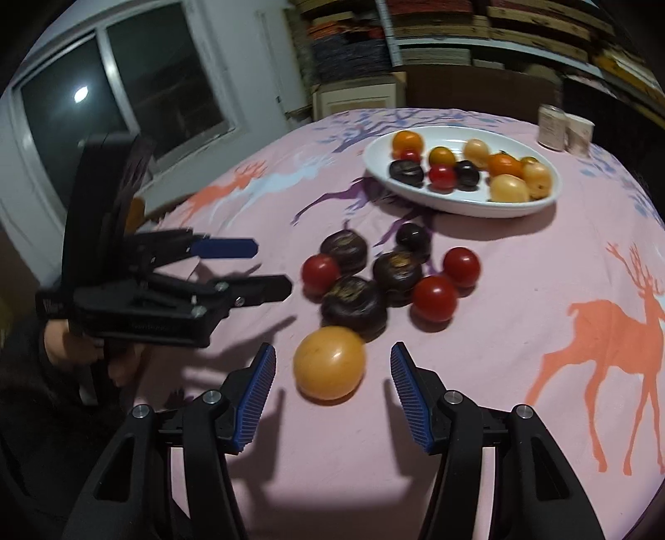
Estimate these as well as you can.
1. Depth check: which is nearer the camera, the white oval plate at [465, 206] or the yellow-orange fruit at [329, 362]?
yellow-orange fruit
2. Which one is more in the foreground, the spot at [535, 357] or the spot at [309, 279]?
spot at [535, 357]
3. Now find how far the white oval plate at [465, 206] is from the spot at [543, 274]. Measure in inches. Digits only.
3.5
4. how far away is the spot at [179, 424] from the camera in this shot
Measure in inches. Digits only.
2.6
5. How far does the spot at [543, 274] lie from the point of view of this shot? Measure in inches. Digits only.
6.2
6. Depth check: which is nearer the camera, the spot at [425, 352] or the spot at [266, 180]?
spot at [425, 352]
